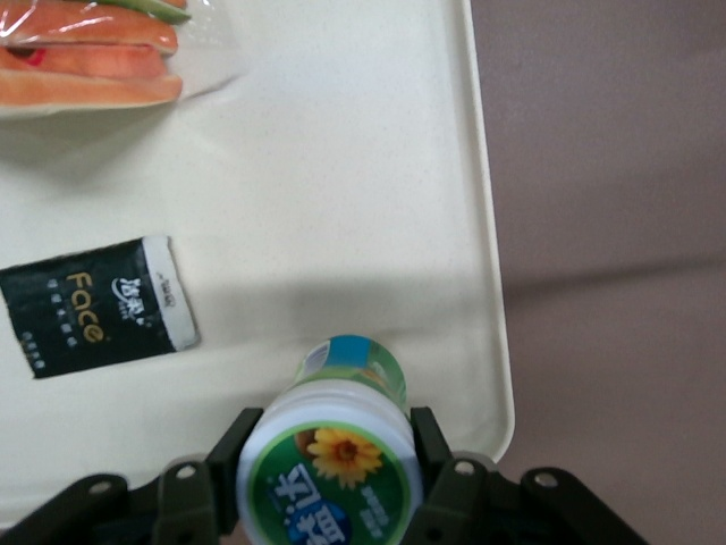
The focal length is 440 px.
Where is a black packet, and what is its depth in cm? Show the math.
Location: (98, 303)
Edge pixels: (86, 252), (111, 364)
Span in pixels = √((111 − 86)² + (364 − 252)²) = 115 px
Real span ≈ 5.2 cm
Depth = focal length × real span / span in pixels = 440 × 5.2 / 115 = 19.9 cm
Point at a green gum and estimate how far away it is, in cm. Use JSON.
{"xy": [332, 461], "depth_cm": 12.1}
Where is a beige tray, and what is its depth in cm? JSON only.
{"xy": [339, 170], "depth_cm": 20.4}
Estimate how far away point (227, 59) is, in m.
0.198
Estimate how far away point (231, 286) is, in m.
0.217
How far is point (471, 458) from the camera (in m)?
0.109
